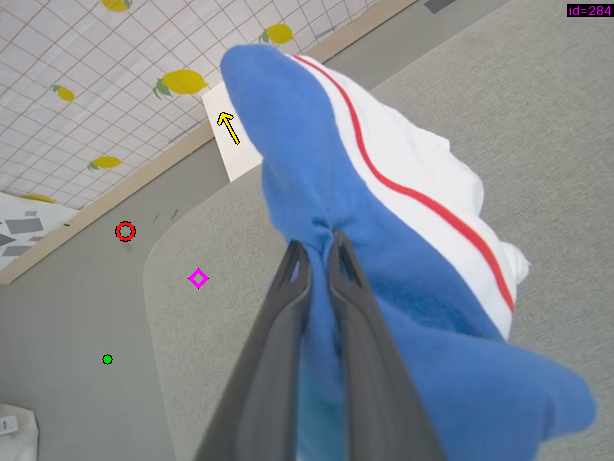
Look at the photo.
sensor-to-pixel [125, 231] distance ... 101.6 cm
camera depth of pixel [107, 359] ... 92.7 cm
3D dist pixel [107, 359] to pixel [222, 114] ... 80.1 cm
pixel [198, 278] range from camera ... 40.3 cm
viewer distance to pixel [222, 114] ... 75.8 cm
